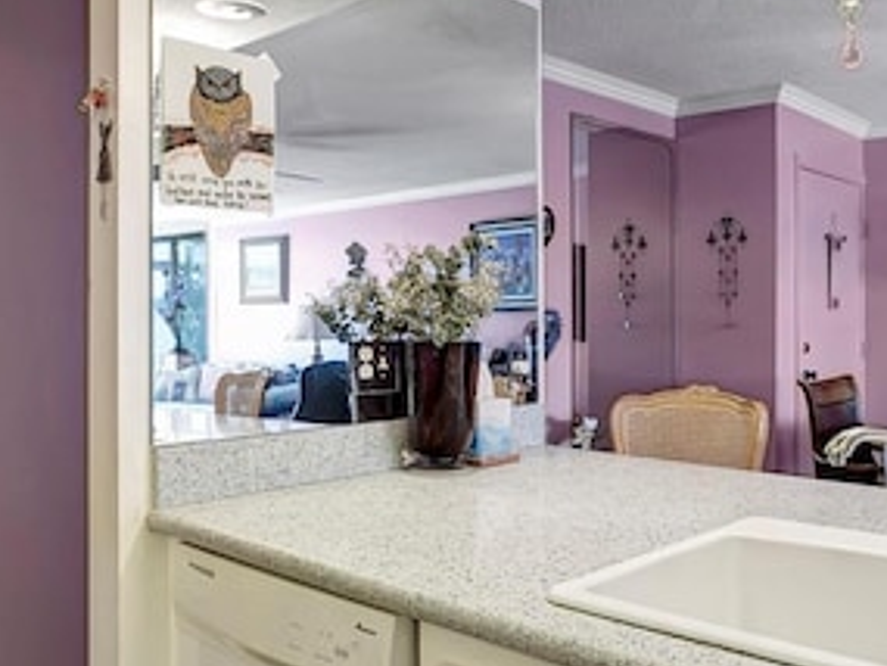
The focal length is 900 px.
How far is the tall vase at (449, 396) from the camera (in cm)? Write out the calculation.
Edges: (445, 342), (441, 467)
True span ~ 27.6 cm
Span in the image = sqrt((445 - 441)**2 + (467 - 342)**2) = 125 px
Distance = focal length * true span / span in the image = 900 * 27.6 / 125 = 198.7 cm
